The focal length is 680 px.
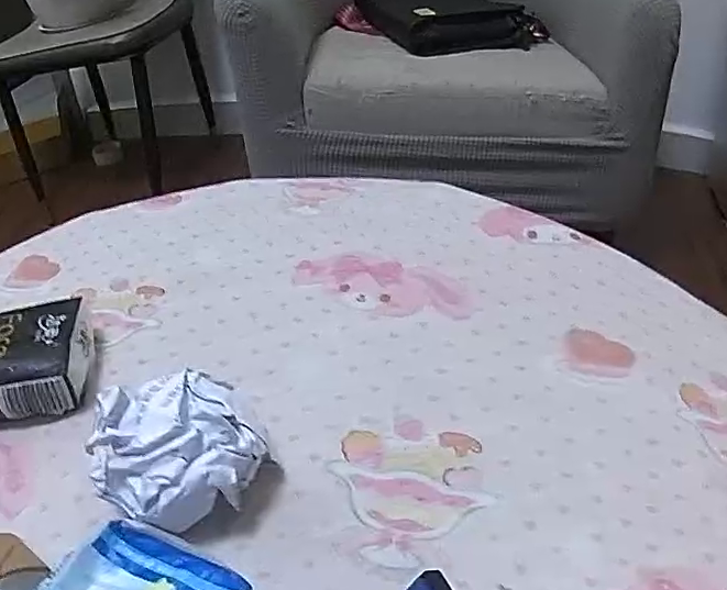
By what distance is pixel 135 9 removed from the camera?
130.8 centimetres

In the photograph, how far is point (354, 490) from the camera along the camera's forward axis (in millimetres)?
217

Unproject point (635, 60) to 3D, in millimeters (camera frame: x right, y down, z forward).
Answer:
(416, -353, 910)

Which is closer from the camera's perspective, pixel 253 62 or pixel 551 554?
pixel 551 554

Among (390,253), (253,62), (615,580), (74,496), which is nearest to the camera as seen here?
(615,580)

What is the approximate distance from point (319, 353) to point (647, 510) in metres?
0.141

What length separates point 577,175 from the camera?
3.340ft

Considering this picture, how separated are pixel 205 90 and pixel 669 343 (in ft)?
5.033

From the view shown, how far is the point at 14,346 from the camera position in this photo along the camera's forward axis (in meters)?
0.244

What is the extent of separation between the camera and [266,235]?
34.7 cm

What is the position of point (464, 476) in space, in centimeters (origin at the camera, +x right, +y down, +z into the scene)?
(3.5, 5.9, 22.1)

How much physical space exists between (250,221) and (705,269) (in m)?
1.157

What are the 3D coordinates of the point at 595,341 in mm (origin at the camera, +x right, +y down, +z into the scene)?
(100, 16, 276)

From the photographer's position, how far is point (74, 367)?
24.4 centimetres

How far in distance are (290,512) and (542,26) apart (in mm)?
1151

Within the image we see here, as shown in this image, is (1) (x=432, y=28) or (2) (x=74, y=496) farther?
(1) (x=432, y=28)

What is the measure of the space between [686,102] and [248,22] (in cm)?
112.5

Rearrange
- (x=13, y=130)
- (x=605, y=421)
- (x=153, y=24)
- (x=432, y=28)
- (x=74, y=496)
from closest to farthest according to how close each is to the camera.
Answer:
1. (x=74, y=496)
2. (x=605, y=421)
3. (x=432, y=28)
4. (x=153, y=24)
5. (x=13, y=130)

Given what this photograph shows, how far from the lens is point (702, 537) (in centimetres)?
19.7

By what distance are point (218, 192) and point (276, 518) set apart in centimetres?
23.0

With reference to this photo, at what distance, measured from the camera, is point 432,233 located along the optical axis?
34.3cm

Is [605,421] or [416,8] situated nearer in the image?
[605,421]

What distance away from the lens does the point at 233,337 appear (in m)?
0.282
